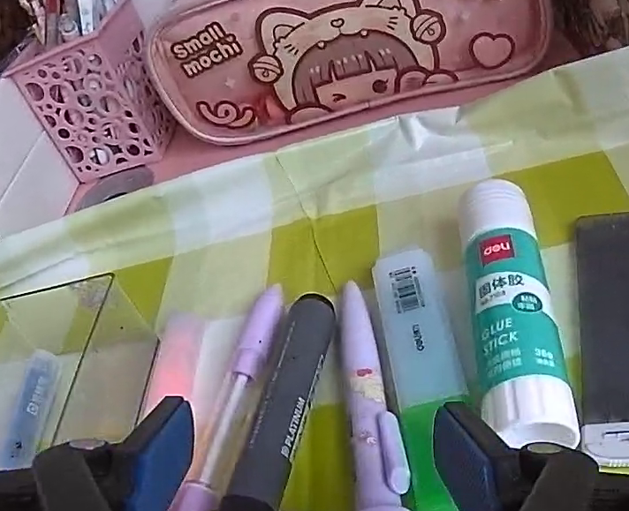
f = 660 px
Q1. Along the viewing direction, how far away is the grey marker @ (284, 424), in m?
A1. Approx. 0.214 m

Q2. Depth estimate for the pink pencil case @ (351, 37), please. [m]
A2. Approx. 0.338 m

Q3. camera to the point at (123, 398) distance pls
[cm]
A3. Approx. 27.6 cm

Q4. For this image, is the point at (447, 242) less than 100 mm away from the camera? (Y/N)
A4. N

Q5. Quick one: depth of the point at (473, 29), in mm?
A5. Approx. 335 mm

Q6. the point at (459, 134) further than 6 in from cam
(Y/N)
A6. Y

